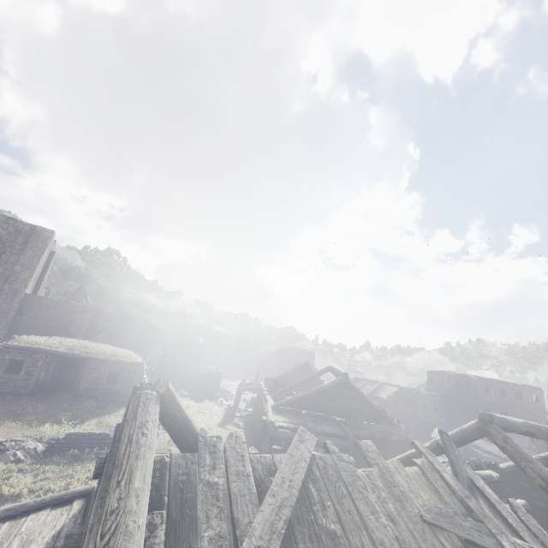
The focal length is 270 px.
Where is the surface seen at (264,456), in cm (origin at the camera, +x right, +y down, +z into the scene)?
(-16, 293, 439)

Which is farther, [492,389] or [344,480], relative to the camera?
[492,389]

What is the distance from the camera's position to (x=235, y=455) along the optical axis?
420 cm

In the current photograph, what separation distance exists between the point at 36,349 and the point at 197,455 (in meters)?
19.7

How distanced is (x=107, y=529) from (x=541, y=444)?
34.4 meters

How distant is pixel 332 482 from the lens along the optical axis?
4414 mm

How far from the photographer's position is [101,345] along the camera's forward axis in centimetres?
2119

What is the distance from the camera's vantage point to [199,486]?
11.9ft

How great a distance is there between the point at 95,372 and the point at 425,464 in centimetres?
2075

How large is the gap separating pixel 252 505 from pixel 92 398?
64.4 ft

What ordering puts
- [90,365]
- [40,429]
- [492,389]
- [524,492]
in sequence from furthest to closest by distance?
[492,389]
[90,365]
[40,429]
[524,492]

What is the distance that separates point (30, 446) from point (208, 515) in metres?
14.9

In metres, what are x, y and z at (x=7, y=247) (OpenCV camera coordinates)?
(-23.00, -2.33, 23.62)

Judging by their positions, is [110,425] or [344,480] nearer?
[344,480]

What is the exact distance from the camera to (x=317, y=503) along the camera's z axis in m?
4.00

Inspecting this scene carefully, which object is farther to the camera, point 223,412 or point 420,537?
point 223,412

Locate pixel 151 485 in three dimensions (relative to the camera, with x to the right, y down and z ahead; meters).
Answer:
(-1.54, 2.66, 3.45)

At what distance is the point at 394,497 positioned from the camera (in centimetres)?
456

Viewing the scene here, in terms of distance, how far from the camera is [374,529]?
393cm

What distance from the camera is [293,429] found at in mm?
16875

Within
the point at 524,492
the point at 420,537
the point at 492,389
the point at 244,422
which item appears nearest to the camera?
the point at 420,537

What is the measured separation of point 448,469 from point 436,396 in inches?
1367

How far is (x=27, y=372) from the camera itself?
17156 mm
